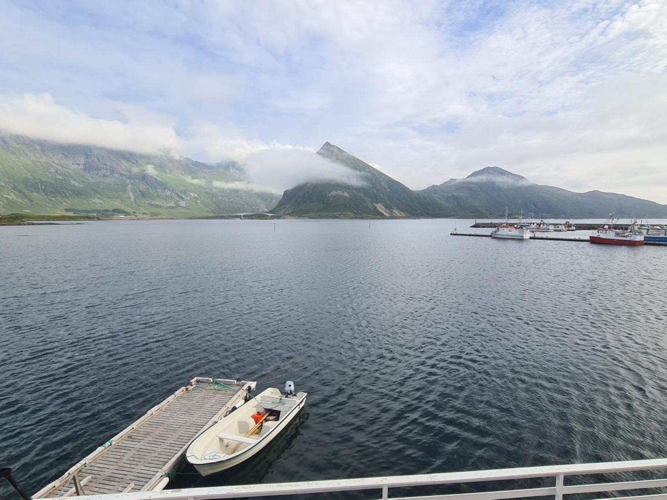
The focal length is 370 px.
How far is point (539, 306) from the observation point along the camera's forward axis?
55192mm

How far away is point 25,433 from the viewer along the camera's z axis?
26966 millimetres

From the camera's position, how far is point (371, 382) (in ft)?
109

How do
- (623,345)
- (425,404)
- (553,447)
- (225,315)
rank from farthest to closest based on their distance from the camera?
(225,315), (623,345), (425,404), (553,447)

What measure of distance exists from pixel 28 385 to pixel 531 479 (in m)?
40.9

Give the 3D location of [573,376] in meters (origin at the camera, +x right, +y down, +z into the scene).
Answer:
(21.74, 11.53, 32.12)

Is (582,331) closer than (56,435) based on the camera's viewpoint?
No

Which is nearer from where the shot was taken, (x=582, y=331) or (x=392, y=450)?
(x=392, y=450)

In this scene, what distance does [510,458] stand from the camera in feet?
74.5

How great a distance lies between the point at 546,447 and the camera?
76.6ft

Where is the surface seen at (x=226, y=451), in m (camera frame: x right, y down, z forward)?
(-6.85, 13.07, 24.20)

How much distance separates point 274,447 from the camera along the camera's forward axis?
996 inches

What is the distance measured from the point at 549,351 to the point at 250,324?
118 feet

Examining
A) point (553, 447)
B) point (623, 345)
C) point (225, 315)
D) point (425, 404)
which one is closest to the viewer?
point (553, 447)

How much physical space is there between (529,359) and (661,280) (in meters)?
63.5

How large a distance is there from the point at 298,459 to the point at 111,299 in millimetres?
52427

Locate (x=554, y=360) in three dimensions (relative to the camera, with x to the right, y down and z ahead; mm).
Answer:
(22202, 11126, 35660)

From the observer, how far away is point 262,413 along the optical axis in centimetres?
2796

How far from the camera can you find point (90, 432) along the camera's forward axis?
26801mm

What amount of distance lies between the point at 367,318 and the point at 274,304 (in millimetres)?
16360

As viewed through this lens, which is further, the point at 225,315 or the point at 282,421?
the point at 225,315

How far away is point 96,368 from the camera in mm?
36839

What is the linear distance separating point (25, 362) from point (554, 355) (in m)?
53.5
